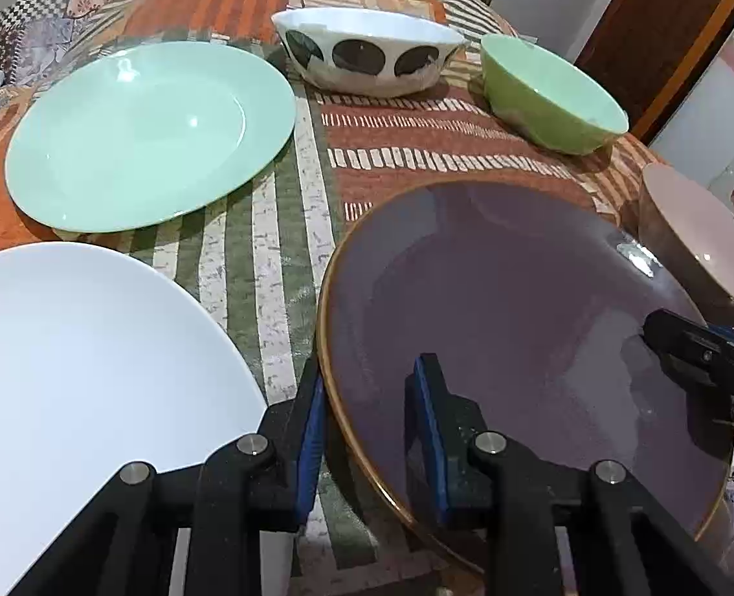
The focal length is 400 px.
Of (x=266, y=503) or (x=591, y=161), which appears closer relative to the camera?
(x=266, y=503)

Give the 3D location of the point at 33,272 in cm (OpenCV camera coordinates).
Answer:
(-14.2, -0.8, 12.5)

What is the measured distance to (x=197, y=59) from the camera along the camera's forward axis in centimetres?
22.8

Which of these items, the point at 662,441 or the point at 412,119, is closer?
the point at 662,441

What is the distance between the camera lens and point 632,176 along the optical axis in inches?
11.15

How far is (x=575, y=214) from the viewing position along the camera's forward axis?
7.41 inches

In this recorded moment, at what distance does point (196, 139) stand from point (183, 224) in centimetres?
6.3

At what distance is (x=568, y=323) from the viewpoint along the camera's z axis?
161mm

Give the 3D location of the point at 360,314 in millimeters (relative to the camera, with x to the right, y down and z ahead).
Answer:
(-2, 6, 136)

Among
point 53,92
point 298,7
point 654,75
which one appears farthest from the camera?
point 654,75

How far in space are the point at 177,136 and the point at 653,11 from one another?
2.336m

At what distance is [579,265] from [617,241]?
1.33 inches

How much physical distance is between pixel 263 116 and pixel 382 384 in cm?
17.2

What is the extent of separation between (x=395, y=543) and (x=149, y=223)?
6.12 inches

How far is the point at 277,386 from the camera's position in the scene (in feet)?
0.459

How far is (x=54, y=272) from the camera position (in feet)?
0.422

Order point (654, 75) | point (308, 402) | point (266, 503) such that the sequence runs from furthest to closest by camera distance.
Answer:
point (654, 75)
point (308, 402)
point (266, 503)

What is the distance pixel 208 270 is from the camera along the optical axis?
6.15 inches

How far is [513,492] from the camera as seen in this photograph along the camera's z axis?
6.4cm

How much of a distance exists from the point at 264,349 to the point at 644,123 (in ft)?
4.997

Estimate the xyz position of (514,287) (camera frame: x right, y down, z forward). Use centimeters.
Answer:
(6.5, -0.4, 16.7)

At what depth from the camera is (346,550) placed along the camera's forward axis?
110 millimetres

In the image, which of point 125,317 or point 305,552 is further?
point 125,317
